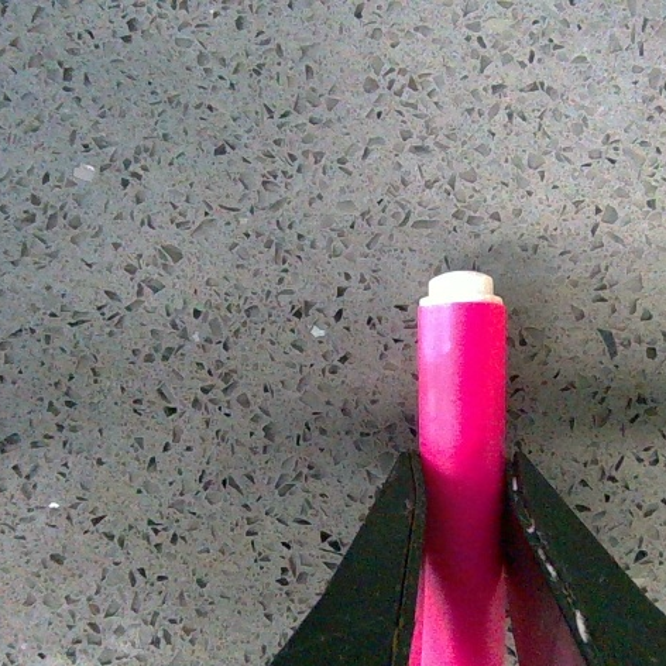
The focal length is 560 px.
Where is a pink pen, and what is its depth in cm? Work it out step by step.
Position in the image: (460, 620)
Endpoints: (423, 473), (502, 475)
Size in pixels = √((502 − 423)² + (475 − 473)²) = 79 px
Actual size ≈ 1.3 cm
Depth = focal length × actual size / size in pixels = 560 × 1.3 / 79 = 9.2 cm
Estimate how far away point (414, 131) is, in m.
0.10
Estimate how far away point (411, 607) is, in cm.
6.9
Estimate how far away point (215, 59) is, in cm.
10.6
